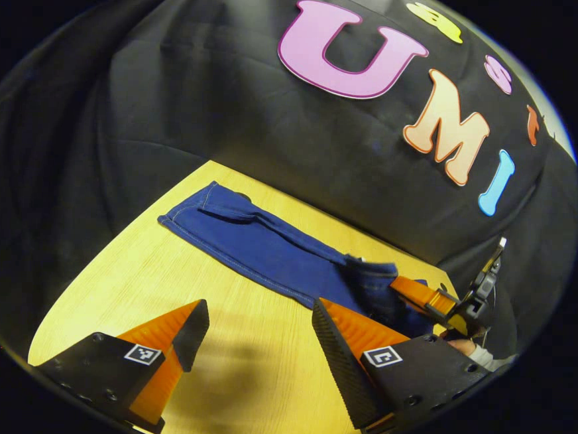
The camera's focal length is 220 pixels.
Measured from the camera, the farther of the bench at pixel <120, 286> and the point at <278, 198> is the point at <278, 198>.
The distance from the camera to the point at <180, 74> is 14.6 in.
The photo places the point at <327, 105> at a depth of 16.5 in.
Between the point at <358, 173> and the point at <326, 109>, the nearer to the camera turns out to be the point at <326, 109>.
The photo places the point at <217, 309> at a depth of 9.2 in.
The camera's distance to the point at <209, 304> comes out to 9.3 in.
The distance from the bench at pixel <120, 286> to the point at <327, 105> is 21.3 in.
